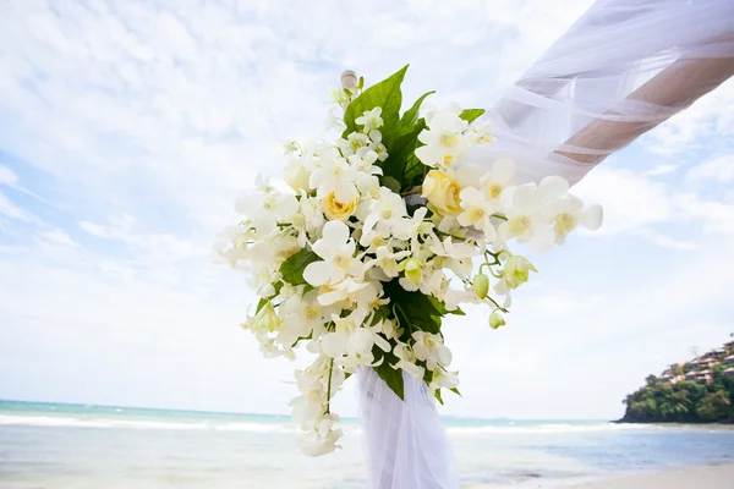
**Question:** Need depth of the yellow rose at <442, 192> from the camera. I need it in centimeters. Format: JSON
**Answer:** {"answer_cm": 61.4}

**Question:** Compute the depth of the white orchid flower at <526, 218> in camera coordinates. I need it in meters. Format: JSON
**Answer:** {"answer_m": 0.530}

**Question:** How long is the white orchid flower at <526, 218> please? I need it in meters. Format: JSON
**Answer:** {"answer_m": 0.061}

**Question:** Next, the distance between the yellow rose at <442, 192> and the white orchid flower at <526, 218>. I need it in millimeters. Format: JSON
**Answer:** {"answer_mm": 113}

